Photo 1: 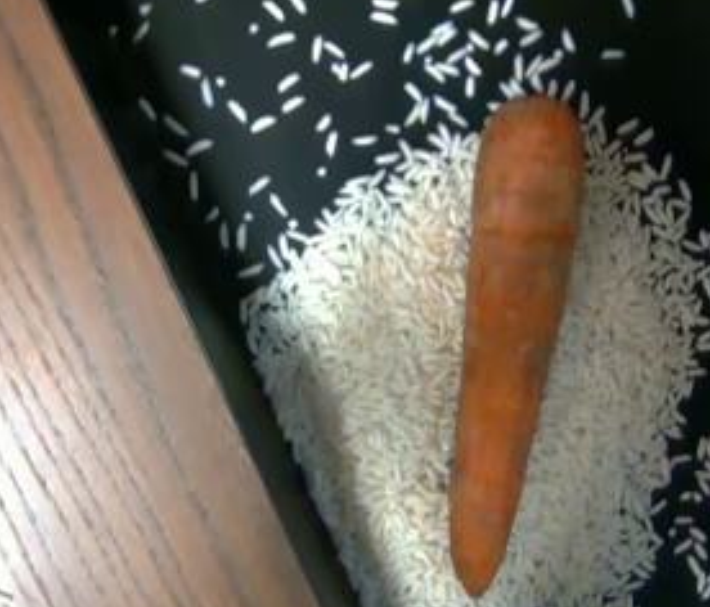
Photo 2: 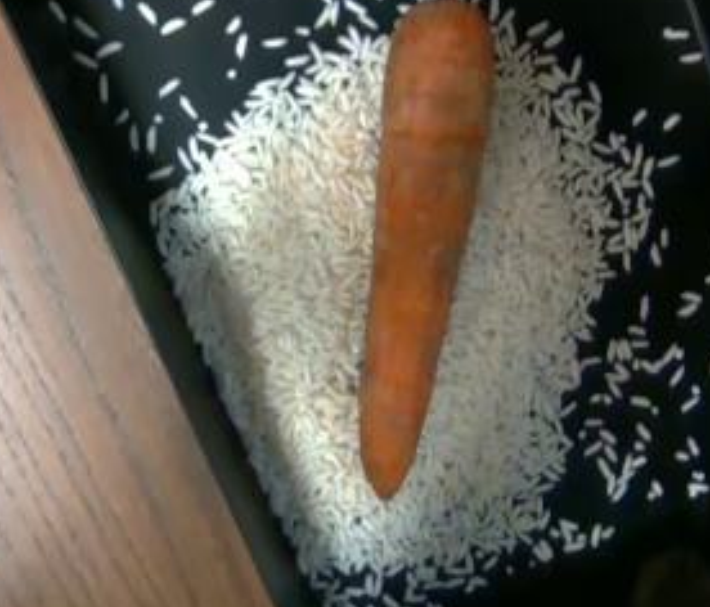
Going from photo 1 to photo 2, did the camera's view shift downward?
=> yes
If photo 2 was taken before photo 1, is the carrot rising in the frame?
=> no
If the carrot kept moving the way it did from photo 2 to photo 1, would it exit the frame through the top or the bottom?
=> the bottom
